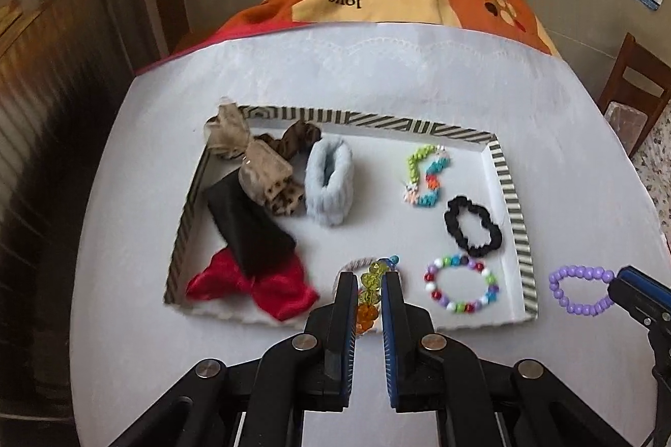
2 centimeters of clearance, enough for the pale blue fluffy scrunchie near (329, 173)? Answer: No.
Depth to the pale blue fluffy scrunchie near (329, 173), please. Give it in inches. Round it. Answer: 11 inches.
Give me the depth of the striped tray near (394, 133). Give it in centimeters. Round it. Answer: 36 centimeters.
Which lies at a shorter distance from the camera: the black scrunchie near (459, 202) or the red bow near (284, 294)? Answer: The red bow.
